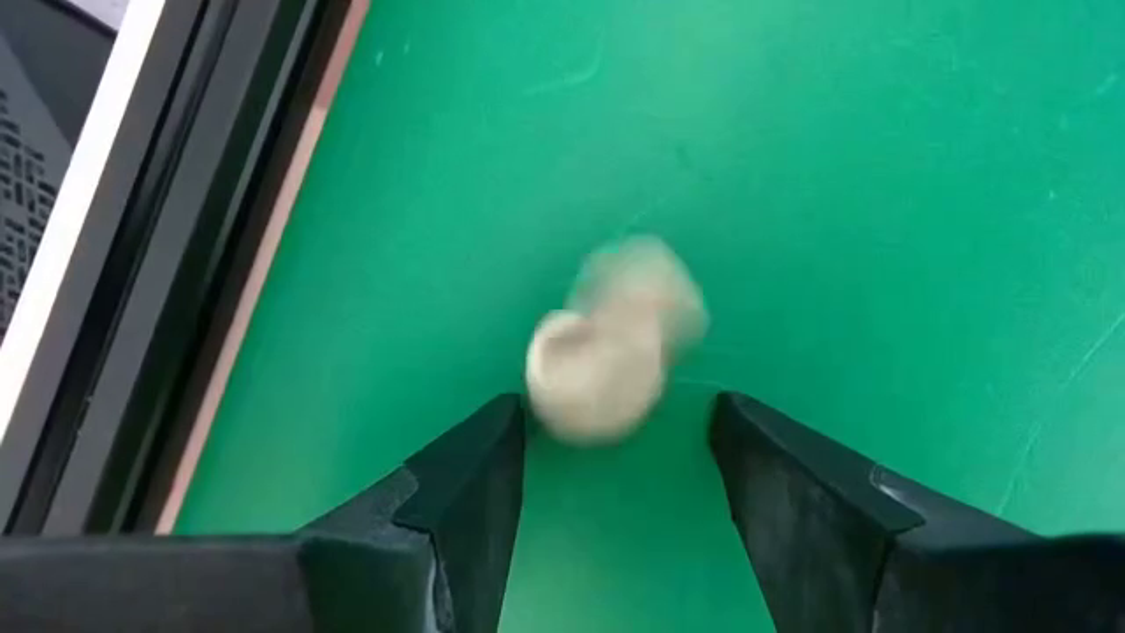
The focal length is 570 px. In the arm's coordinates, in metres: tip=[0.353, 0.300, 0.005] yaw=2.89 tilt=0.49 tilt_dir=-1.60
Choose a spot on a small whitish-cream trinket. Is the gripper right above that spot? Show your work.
Small whitish-cream trinket: pixel (610, 343)
Going straight down, the gripper lands at: (620, 421)
Gap right in the picture: about -0.002 m
Gap up in the picture: about 0.014 m
Picture right, in the arm's axes = (cos(yaw), sin(yaw)) = (cos(2.89), sin(2.89)) = (-0.969, 0.249)
Picture up, in the arm's axes = (-sin(yaw), cos(yaw)) = (-0.249, -0.969)
Move = gap right * picture right + gap up * picture up = -0.002 * (-0.969, 0.249) + 0.014 * (-0.249, -0.969) = (-0.002, -0.014) m
Target = tip + move = (0.353, 0.300) + (-0.002, -0.014) = (0.351, 0.286) m
Length of the move = sqrt((-0.002)^2 + (-0.014)^2) = 0.014 m
Lined up (within 0.02 m)? 0.014 < 0.02, so yes
